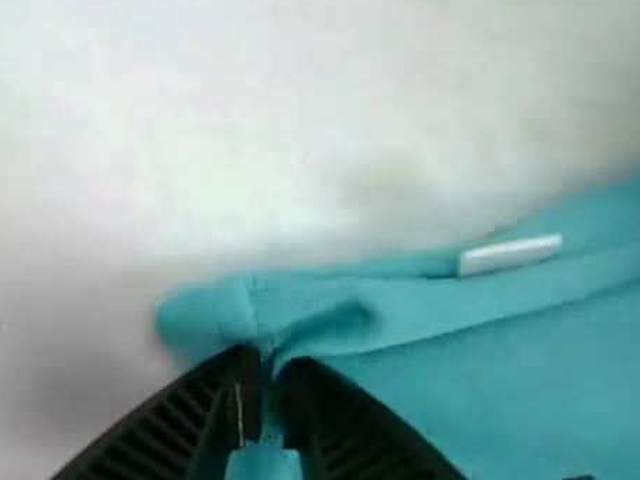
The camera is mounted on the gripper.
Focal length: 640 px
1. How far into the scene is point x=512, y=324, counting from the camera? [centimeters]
13.1 centimeters.
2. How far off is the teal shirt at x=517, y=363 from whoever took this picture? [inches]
5.3 inches.
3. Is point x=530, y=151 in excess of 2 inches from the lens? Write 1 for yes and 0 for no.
1
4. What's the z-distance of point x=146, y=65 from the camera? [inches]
4.5 inches.
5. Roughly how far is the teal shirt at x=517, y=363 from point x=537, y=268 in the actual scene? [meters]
0.022 meters.
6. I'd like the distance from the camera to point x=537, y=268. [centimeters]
12.6 centimeters.
